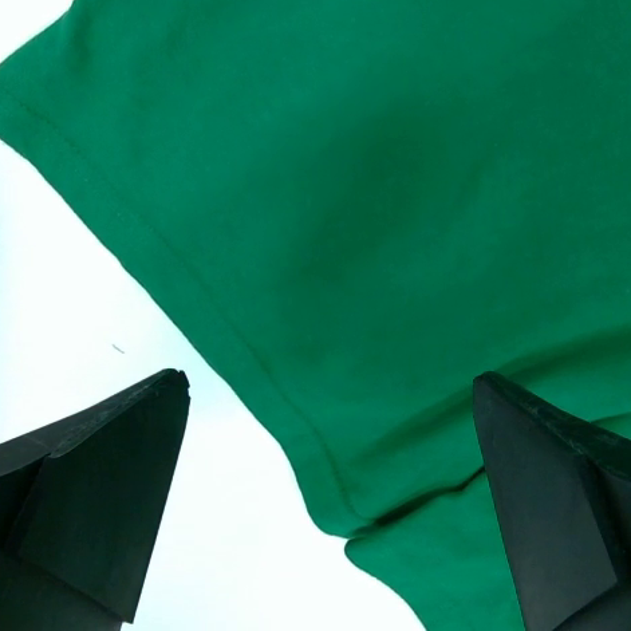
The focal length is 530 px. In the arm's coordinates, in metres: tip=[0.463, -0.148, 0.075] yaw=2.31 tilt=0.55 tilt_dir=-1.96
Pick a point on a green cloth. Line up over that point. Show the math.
Green cloth: at (390, 194)
Where the gripper would land: (371, 301)
Error right in the picture ~ 0.007 m
Error up in the picture ~ 0.041 m
Picture right, in the arm's axes = (cos(yaw), sin(yaw)) = (cos(2.31), sin(2.31)) = (-0.674, 0.739)
Picture up, in the arm's axes = (-sin(yaw), cos(yaw)) = (-0.739, -0.674)
Move = error right * picture right + error up * picture up = 0.007 * (-0.674, 0.739) + 0.041 * (-0.739, -0.674) = (-0.035, -0.022) m
New position = tip + move = (0.463, -0.148) + (-0.035, -0.022) = (0.428, -0.170) m
Length of the move = sqrt((-0.035)**2 + (-0.022)**2) = 0.041 m
Lined up to begin with (within 0.02 m)? 0.041 >= 0.02, so no
